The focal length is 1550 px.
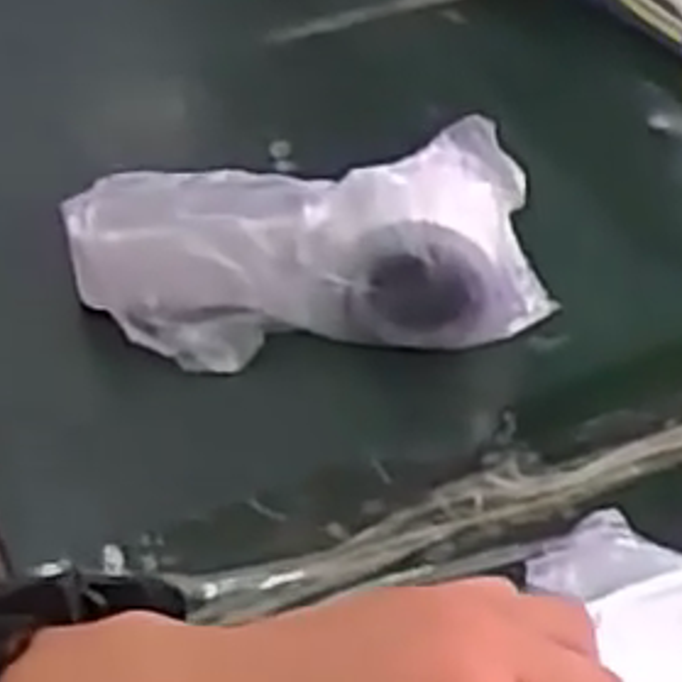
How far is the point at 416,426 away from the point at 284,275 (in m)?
0.076

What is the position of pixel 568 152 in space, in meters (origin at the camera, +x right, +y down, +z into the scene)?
(0.102, -0.085, 0.698)

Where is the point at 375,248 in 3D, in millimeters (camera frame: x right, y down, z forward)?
(13, -35, 579)

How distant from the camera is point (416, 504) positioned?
1.845 ft

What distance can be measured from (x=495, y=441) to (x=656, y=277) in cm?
11.7

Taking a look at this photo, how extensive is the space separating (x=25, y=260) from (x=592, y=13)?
312mm

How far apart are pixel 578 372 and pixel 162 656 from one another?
0.258 m

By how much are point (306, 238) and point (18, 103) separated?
22.9cm

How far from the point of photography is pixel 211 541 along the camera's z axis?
55.3 cm

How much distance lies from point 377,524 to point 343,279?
93 millimetres

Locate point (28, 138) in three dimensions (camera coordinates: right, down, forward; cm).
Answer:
(-14.8, -9.6, 73.1)

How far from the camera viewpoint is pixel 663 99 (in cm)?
71.9

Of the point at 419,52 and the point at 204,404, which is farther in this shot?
the point at 419,52

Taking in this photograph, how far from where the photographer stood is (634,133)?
0.706 m

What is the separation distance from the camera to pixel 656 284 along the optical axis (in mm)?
646

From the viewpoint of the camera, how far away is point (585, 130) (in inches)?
27.82

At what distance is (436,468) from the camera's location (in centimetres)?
57.6

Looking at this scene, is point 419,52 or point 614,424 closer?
point 614,424

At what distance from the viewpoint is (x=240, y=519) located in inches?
21.98

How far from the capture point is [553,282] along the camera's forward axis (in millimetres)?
645
